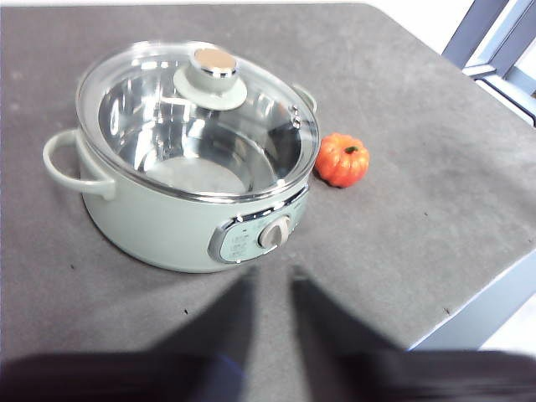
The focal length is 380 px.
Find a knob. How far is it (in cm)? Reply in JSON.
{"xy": [274, 234], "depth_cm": 37.5}
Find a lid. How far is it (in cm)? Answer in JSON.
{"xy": [190, 119], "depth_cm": 48.2}
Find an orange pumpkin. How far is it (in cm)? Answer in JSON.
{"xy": [341, 163], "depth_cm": 54.4}
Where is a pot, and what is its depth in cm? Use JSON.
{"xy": [196, 144], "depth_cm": 51.1}
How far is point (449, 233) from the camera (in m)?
0.571
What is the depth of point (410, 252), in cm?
52.5
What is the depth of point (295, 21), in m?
0.925
